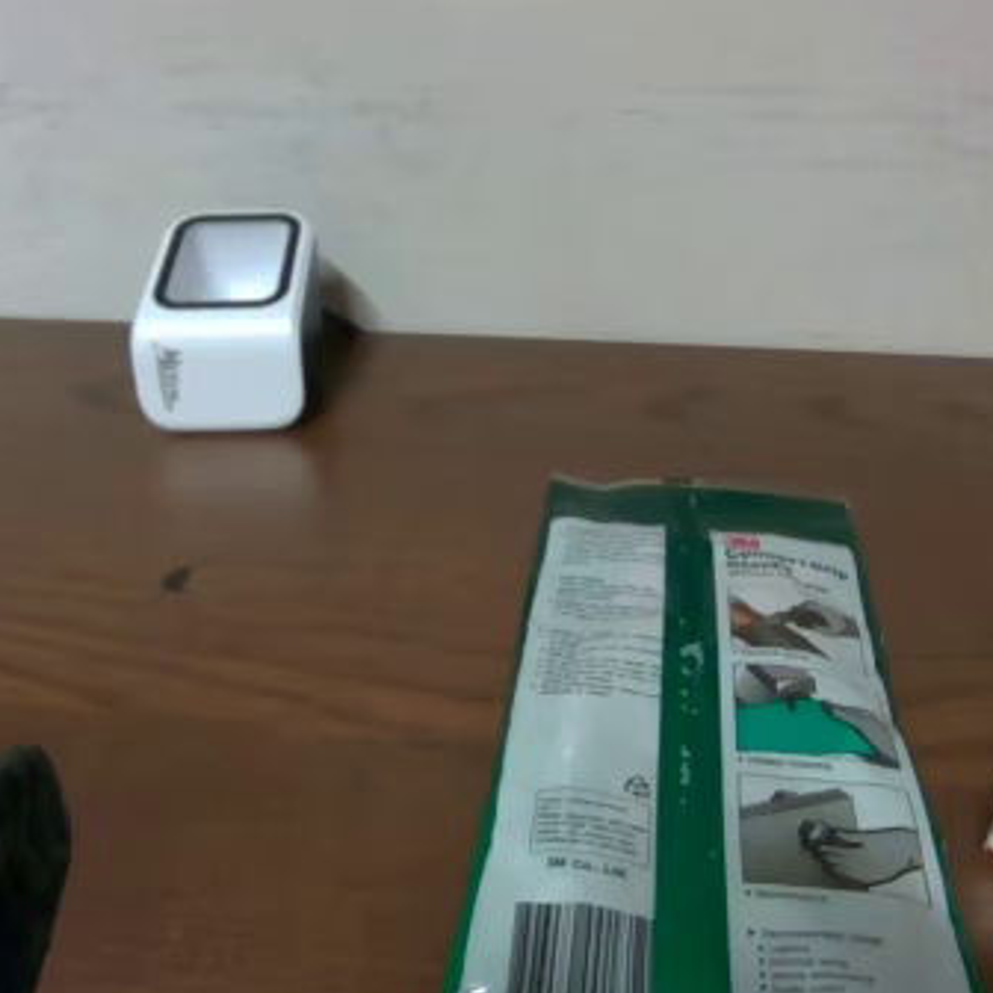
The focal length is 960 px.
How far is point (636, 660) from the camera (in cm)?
34.0
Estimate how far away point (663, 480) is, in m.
0.473
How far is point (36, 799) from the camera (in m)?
0.088
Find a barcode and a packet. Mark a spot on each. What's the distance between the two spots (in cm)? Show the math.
Barcode: at (580, 944), depth ≈ 24.6 cm
Packet: at (710, 861), depth ≈ 26.8 cm
Difference across the image ≈ 4.0 cm
Depth difference = 26.8 - 24.6 = 2.2 cm
Total distance = √(difference across the image² + depth difference²) = √(4.0² + 2.2²) = 4.6 cm
